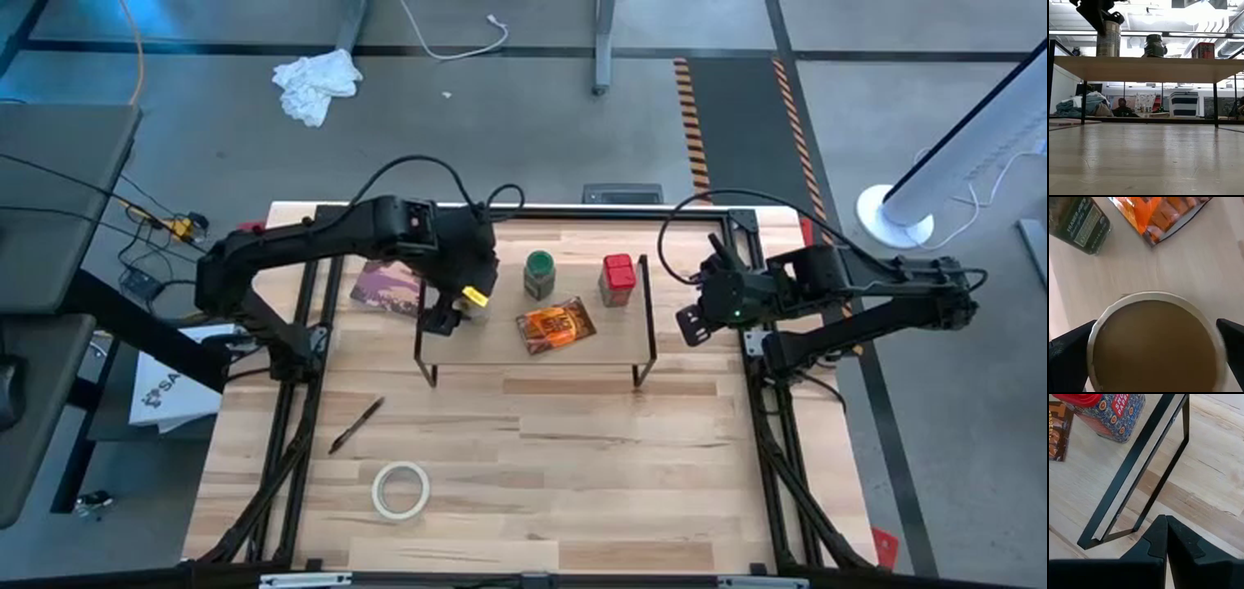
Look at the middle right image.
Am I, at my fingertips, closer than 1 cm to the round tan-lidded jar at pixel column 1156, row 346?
No
